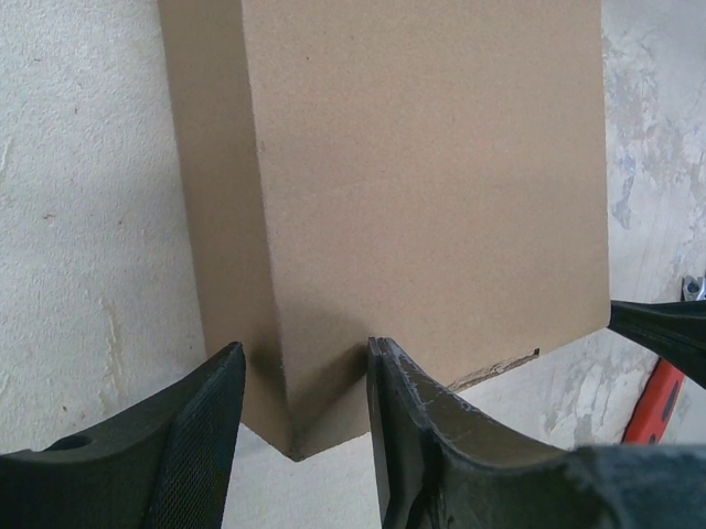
Please tell me the depth of the spot at column 177, row 254 as seen from the camera.
=> 17.3 cm
Please tell me the depth of the spot at column 556, row 202 as seen from the camera.
=> 20.8 cm
Please tell me the depth of the spot at column 393, row 150 as seen from the camera.
=> 15.6 cm
Please tell me the depth of the spot at column 370, row 123 as seen from the camera.
=> 15.1 cm
Please tell me the depth of the spot at column 47, row 181 as seen from the camera.
=> 14.8 cm
Please tell me the depth of the spot at column 380, row 294 as seen from the camera.
=> 15.4 cm
